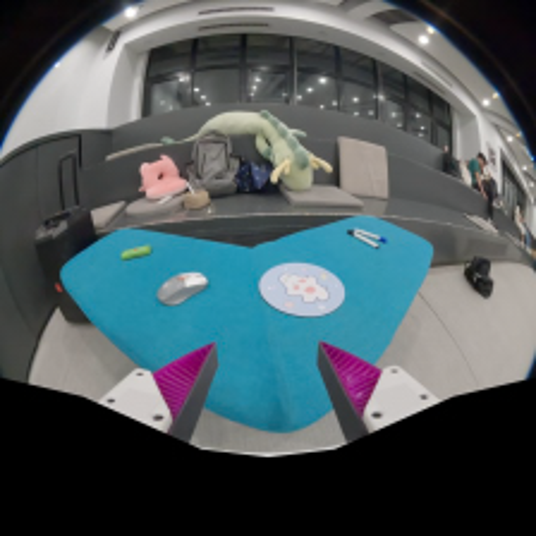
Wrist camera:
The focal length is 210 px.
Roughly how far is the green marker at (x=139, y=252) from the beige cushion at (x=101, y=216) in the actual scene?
75.9 centimetres

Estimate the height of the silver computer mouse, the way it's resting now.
3.8 centimetres

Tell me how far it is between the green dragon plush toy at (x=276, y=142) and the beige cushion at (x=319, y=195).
43.3 centimetres

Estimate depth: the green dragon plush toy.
114.6 centimetres

